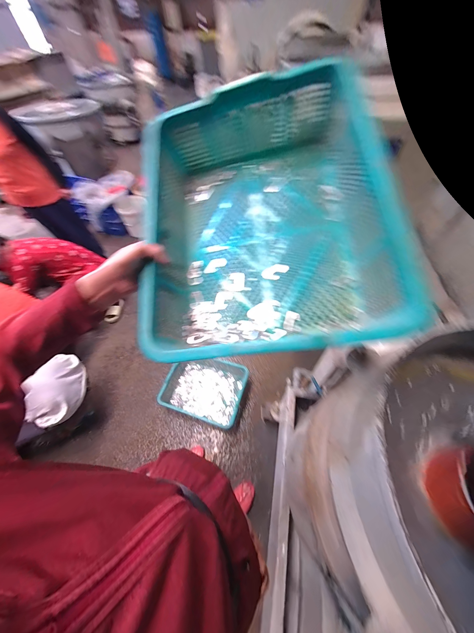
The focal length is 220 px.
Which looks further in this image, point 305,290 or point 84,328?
point 305,290

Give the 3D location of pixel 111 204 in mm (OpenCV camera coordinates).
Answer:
(-1347, -1209, 2345)

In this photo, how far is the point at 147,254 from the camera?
340mm

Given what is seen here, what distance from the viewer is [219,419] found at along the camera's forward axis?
4.338 ft

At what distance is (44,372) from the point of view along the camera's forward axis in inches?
40.78

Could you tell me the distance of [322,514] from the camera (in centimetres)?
46.3

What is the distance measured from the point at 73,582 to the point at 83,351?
6.367ft

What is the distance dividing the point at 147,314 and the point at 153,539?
256 millimetres

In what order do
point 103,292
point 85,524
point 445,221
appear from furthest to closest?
point 445,221, point 103,292, point 85,524

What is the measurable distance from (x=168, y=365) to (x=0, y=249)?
1.279 m

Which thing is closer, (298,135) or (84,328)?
(84,328)

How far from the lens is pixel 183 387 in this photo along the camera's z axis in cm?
145.6

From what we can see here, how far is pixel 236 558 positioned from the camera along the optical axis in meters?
0.348

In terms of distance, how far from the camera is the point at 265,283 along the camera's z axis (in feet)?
1.387

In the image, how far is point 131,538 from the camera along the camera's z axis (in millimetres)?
197

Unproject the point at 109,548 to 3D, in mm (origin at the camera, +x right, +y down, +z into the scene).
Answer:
(-107, 194, 182)

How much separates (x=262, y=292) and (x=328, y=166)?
0.292 m

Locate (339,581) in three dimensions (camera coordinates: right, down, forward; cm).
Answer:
(19.0, 49.0, 40.3)

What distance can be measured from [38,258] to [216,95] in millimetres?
1671

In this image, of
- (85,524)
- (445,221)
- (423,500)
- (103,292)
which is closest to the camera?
(85,524)

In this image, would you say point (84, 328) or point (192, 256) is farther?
point (192, 256)

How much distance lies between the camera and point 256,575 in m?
0.410

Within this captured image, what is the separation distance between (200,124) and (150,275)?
340 millimetres
